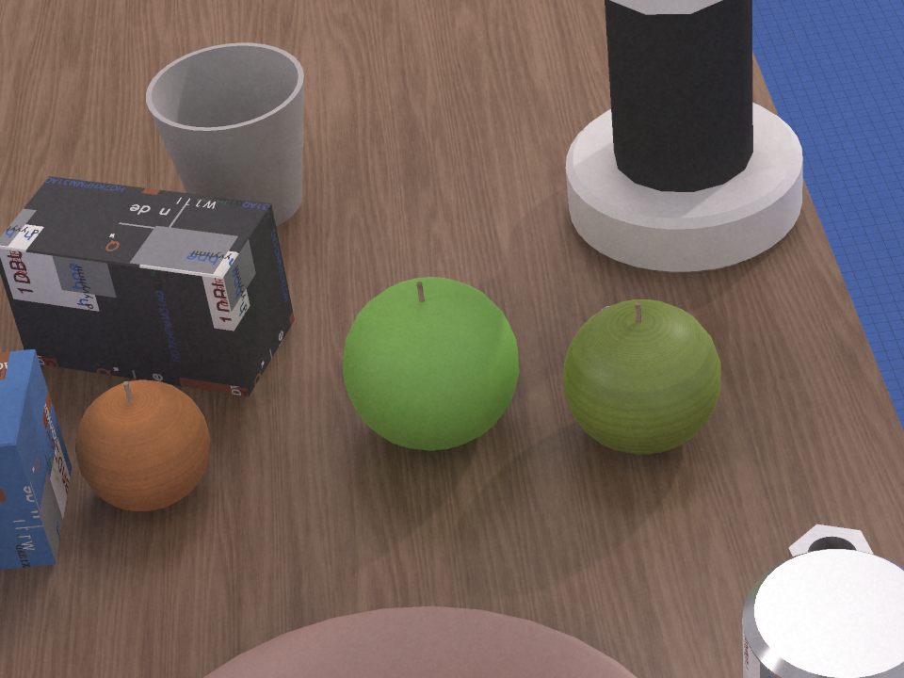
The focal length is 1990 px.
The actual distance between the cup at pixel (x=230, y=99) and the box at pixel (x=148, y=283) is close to 18.6 cm.
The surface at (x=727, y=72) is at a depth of 97.1 cm.
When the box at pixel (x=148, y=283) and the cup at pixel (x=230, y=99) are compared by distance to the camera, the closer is the box.
